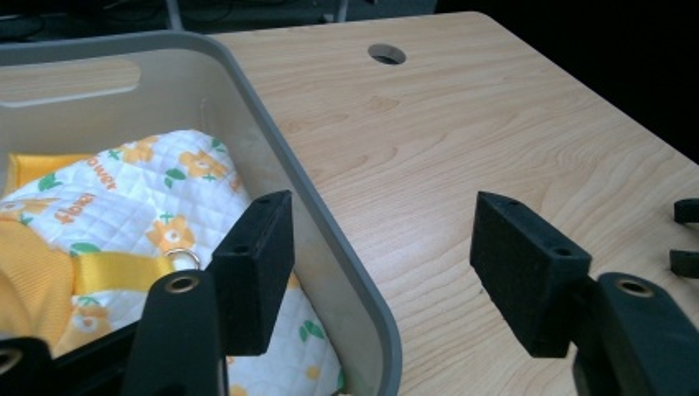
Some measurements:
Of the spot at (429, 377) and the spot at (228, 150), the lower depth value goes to the spot at (429, 377).
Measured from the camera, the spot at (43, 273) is 6.3 in away.
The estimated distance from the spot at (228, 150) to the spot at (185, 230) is 3.2 in.
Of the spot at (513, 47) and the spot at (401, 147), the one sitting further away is the spot at (513, 47).
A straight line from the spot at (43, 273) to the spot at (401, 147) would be 10.9 in long.
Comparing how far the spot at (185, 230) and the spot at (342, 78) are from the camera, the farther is the spot at (342, 78).
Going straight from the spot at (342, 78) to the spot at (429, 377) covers 12.2 in.
